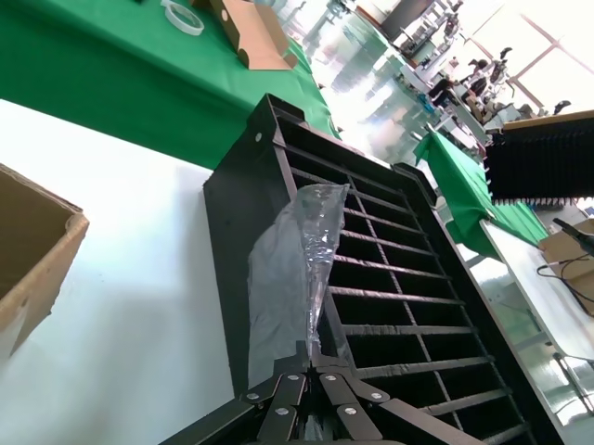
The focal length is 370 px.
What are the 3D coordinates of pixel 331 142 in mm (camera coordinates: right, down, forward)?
(49, -104, 484)

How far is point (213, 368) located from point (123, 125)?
581 mm

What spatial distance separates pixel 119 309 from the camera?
33.5 centimetres

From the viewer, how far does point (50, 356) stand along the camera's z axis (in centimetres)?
28.1

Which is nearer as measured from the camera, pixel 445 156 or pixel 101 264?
pixel 101 264

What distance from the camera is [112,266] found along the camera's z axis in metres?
0.35

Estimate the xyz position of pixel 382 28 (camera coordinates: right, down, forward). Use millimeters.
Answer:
(1773, -3874, 7259)

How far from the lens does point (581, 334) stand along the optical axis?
4.741 feet

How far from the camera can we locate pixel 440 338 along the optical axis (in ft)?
1.38

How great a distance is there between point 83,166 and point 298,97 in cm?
70.5

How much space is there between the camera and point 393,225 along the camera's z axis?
497 mm

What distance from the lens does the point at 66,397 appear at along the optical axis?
273 millimetres

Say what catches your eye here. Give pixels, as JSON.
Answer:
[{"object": "pinched packaging", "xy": [303, 269]}]

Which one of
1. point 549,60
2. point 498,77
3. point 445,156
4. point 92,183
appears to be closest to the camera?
point 92,183

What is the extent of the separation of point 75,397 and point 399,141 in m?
4.48

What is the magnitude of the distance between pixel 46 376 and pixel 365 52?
262.13 inches

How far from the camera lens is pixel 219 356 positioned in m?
0.37

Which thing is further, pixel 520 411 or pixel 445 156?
pixel 445 156
